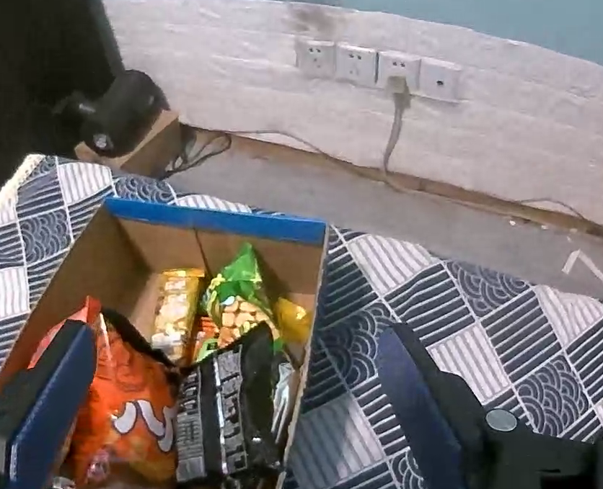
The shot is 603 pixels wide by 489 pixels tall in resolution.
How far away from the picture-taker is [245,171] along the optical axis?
1.087 metres

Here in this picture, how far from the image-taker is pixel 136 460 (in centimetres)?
25.6

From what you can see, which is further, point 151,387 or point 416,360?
point 151,387

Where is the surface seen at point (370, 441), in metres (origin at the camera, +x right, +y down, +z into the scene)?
(0.062, 0.165, 0.346)

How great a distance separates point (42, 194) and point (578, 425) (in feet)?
2.306

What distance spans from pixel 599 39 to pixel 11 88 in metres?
1.163

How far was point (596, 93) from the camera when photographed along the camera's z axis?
672 mm

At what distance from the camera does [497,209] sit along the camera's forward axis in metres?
0.966

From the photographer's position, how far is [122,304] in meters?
0.448

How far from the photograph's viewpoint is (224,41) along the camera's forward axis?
2.938ft

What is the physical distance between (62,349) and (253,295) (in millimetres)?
275

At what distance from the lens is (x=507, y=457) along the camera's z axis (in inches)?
2.89

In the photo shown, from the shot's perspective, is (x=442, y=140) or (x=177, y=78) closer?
(x=442, y=140)

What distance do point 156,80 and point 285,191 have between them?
17.45 inches

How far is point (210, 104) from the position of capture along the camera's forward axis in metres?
1.055

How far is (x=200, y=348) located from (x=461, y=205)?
0.777m

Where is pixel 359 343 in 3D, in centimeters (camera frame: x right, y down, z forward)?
(5.6, 9.2, 41.1)

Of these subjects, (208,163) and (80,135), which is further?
(208,163)

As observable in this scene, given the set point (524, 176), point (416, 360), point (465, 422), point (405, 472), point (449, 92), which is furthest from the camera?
point (524, 176)

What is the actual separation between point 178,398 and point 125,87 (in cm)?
91.0

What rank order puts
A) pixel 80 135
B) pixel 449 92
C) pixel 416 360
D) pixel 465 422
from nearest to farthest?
pixel 465 422 → pixel 416 360 → pixel 449 92 → pixel 80 135

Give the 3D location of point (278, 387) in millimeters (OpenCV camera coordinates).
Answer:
(-13, 95, 286)

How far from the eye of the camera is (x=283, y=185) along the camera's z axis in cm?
105.6
